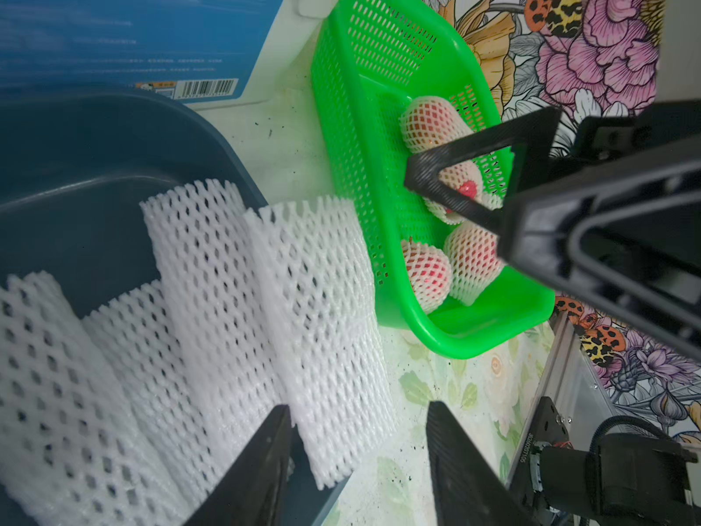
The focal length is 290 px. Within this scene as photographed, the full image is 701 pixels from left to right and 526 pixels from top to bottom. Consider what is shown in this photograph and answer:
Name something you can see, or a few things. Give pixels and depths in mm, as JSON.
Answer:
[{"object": "blue tub", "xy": [64, 149], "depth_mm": 170}]

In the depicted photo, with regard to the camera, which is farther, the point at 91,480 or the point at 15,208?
the point at 15,208

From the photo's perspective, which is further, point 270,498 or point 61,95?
point 61,95

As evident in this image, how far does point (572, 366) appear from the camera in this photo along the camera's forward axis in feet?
1.738

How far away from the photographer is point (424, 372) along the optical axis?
0.319 m

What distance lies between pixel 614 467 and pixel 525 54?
0.548m

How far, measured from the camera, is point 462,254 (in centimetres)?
34.6

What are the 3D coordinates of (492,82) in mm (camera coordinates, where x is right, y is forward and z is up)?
(258, 517, 307)

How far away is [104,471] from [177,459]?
0.031 metres

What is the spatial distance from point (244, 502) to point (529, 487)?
16.84 inches

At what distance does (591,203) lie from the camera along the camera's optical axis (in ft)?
0.223

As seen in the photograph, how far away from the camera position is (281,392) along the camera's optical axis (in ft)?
0.554

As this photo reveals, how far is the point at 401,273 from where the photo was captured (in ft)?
0.657

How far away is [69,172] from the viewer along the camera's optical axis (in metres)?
0.184

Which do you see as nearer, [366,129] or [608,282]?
[608,282]

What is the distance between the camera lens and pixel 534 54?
1.517 ft

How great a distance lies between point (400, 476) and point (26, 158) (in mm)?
334

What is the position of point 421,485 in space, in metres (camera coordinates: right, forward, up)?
(0.066, 0.277, -0.193)
